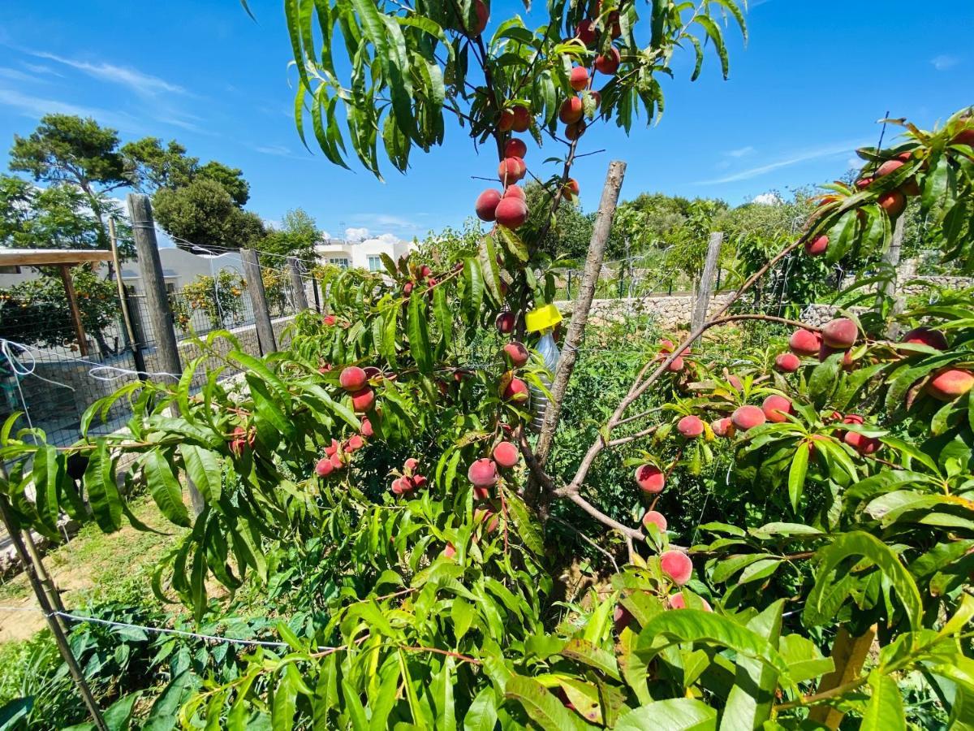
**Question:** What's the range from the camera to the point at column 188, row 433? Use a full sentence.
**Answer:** The range from the camera to the point at column 188, row 433 is 37.0 in.

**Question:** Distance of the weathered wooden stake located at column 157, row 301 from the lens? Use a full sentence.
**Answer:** From where the picture was taken, the weathered wooden stake located at column 157, row 301 is about 94.0 in away.

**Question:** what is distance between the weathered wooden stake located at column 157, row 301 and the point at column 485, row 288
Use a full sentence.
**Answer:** The 3D distance between the weathered wooden stake located at column 157, row 301 and the point at column 485, row 288 comes to 77.3 in.

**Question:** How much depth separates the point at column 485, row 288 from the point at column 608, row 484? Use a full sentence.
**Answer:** The depth of the point at column 608, row 484 exceeds that of the point at column 485, row 288 by 40.4 in.

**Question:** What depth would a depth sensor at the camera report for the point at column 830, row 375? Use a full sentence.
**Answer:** The distance between the lens and the point at column 830, row 375 is 42.0 in.

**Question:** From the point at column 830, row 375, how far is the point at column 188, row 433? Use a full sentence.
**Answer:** Measured point to point, the point at column 830, row 375 and the point at column 188, row 433 are 50.0 in apart.

